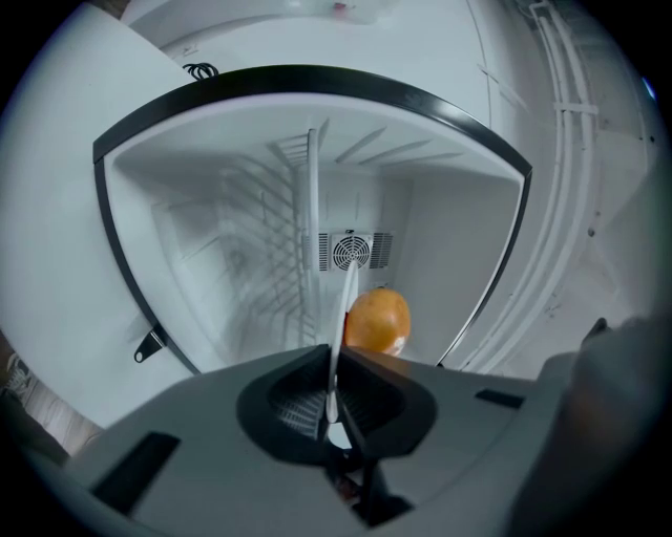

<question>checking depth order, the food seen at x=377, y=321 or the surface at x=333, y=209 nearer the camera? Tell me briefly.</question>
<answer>The food seen at x=377, y=321 is nearer.</answer>
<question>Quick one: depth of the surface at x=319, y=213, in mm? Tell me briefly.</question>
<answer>296 mm.</answer>
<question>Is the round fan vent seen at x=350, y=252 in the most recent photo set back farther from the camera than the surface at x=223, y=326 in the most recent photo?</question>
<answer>Yes.</answer>
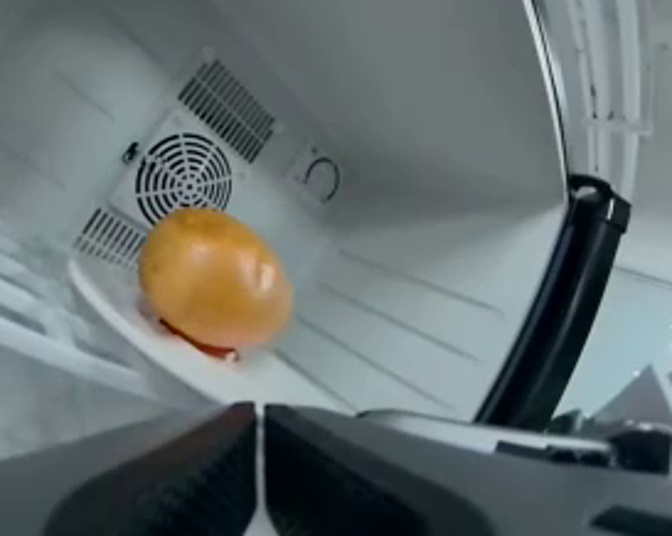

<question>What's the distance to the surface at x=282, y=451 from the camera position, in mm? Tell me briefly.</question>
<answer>It's about 101 mm away.</answer>
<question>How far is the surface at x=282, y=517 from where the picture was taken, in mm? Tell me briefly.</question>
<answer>Depth: 106 mm.</answer>
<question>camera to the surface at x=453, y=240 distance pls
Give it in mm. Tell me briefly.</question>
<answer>That's 330 mm.</answer>
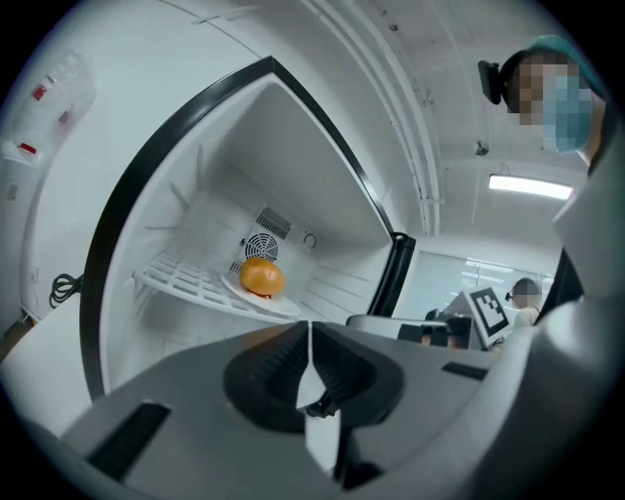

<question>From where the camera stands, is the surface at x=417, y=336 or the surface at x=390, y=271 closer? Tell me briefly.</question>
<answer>The surface at x=417, y=336 sits closer.</answer>
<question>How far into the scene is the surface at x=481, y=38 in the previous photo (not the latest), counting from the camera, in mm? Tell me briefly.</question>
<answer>Looks like 187 mm.</answer>
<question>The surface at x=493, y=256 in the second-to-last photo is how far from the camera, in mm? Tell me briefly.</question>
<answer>About 305 mm.</answer>
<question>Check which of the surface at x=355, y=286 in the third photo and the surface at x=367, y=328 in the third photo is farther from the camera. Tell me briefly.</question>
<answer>The surface at x=355, y=286 in the third photo sits farther back.</answer>
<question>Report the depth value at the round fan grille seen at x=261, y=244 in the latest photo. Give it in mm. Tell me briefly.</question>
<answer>Approximately 336 mm.</answer>
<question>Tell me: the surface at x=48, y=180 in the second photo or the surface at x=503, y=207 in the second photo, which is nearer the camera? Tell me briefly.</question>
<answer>The surface at x=48, y=180 in the second photo.</answer>
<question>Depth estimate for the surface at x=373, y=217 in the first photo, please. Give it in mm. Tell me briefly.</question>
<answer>318 mm, roughly.</answer>
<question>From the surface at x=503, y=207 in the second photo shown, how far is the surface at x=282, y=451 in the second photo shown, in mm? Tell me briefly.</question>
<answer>roughly 287 mm</answer>
